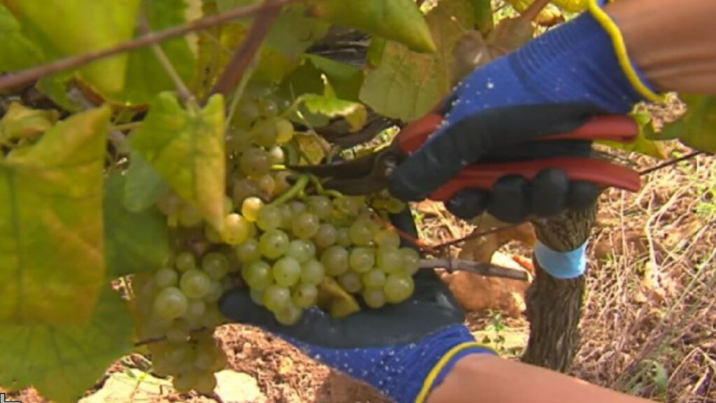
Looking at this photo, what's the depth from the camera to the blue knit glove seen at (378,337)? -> 94.0 cm.
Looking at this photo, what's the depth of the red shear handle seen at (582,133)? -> 89.9 cm.
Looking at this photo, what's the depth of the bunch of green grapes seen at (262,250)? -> 84.8 cm.
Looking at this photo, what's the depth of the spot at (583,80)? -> 90.9 cm.
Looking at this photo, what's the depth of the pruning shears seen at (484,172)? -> 92.5 cm.
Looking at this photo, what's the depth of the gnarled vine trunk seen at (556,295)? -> 127.1 cm.
